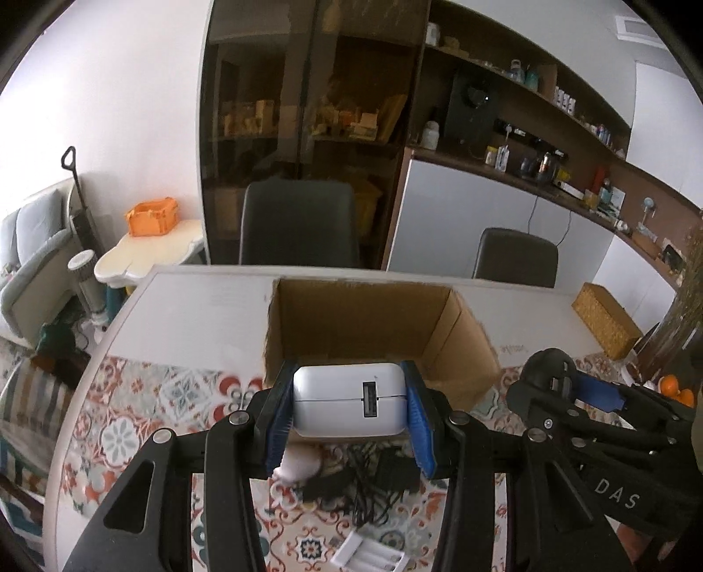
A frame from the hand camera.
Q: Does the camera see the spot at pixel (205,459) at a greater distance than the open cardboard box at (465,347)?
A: nope
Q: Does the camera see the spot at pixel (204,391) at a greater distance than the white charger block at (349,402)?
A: yep
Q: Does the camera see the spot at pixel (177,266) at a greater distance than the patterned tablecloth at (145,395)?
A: yep
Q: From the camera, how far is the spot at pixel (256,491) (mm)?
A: 245 millimetres
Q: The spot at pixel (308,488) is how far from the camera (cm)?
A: 23.8 centimetres
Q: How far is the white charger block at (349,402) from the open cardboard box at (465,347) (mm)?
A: 264 millimetres
